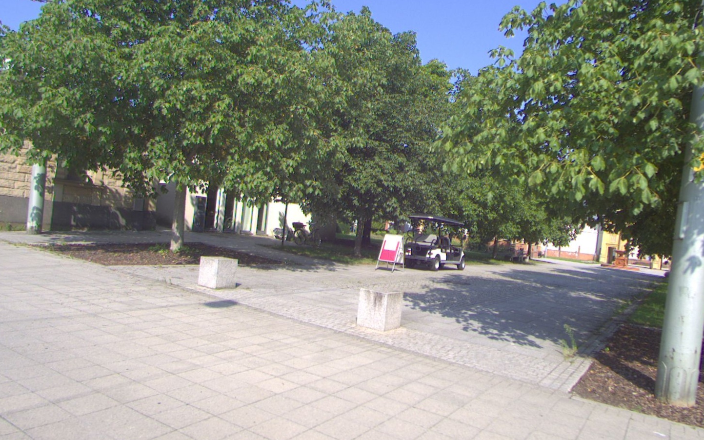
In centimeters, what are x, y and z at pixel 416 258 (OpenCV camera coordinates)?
(230, 131, 1681)

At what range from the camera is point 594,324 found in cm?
878

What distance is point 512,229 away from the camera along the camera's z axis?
29938mm

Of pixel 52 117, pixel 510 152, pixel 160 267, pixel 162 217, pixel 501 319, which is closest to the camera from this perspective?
pixel 510 152

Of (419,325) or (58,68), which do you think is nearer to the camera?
(419,325)

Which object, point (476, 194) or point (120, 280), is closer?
point (120, 280)

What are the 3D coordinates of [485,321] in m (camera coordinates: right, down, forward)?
(2.28, 1.66, 8.00)

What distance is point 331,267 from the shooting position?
1496 cm

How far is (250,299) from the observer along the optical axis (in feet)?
26.6

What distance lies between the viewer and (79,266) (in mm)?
9900

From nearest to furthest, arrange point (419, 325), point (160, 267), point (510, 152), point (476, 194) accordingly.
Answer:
1. point (510, 152)
2. point (419, 325)
3. point (160, 267)
4. point (476, 194)

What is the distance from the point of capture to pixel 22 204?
50.4 feet

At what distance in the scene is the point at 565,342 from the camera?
6071 mm

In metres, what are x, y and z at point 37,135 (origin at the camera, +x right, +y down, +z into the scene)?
(-6.44, -1.65, 10.57)

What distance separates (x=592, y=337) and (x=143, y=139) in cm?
1042

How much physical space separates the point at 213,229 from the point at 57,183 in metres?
7.88

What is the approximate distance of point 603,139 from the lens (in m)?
5.24

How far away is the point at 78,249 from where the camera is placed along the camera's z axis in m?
13.2

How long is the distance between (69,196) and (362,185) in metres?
9.48

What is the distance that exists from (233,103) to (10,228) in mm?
9134

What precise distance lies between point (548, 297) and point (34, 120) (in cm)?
1219

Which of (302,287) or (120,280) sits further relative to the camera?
(302,287)

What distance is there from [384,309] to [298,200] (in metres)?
5.30
